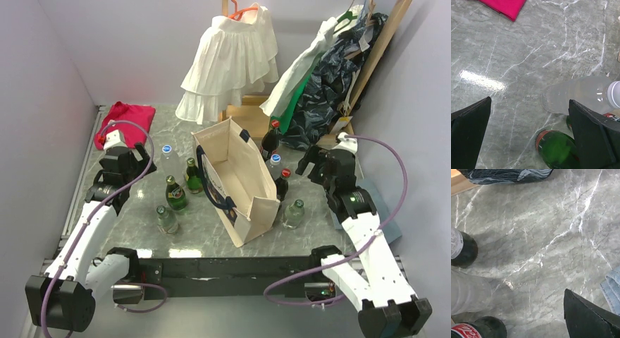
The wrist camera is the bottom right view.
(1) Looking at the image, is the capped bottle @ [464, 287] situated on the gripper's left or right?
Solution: left
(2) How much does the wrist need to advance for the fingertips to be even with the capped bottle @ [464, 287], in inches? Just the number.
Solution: 2.8
